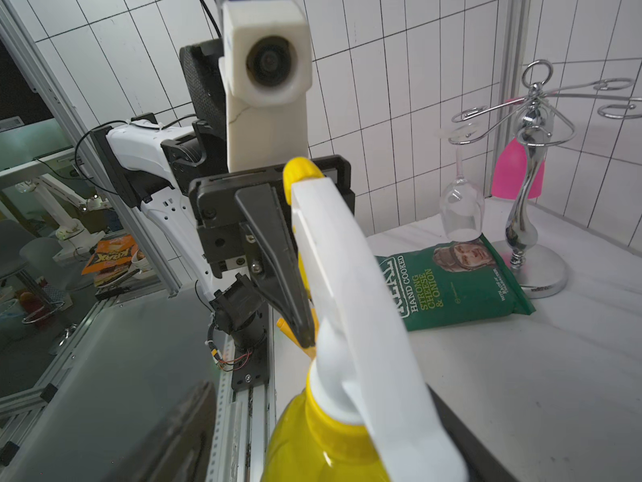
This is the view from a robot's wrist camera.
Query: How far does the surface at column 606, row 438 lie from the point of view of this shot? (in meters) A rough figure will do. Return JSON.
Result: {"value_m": 0.33}
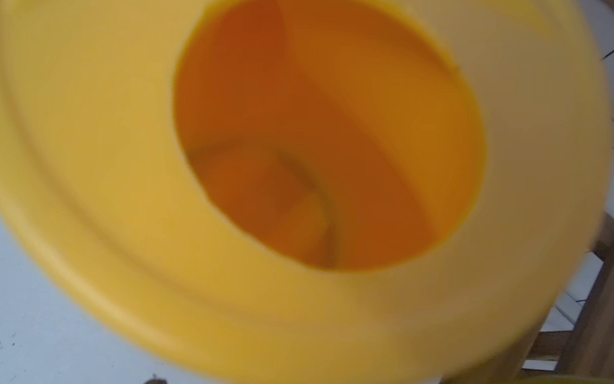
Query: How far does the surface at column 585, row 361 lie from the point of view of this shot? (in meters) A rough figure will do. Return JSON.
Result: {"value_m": 0.18}
